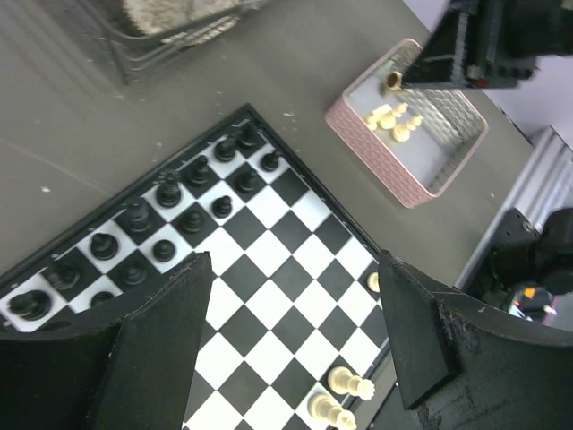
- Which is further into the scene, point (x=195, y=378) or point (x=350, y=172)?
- point (x=350, y=172)
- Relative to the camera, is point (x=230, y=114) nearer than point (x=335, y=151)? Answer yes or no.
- yes
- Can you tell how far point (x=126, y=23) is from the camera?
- 39.3 centimetres
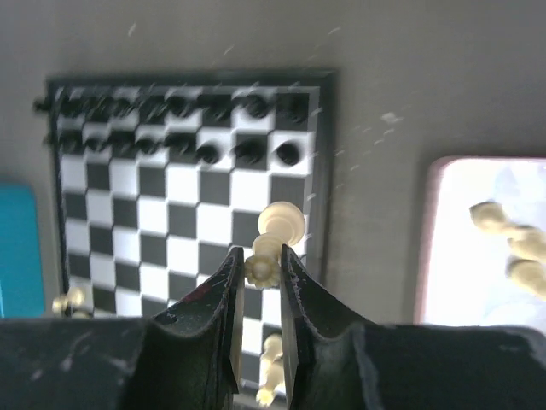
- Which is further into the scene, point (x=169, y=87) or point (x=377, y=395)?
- point (x=169, y=87)
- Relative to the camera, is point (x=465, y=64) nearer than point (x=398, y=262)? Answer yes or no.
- yes
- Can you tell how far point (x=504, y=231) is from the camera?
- 25.8 centimetres
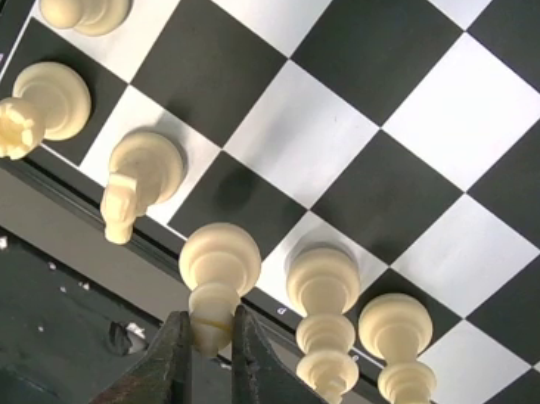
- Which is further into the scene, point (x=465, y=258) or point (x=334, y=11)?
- point (x=465, y=258)
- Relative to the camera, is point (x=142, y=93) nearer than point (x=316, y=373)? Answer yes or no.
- no
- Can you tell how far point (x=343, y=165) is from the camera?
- 18.8 centimetres
